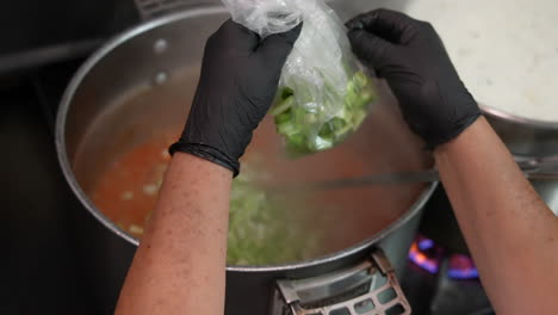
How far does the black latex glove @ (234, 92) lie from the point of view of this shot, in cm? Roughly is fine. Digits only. 86
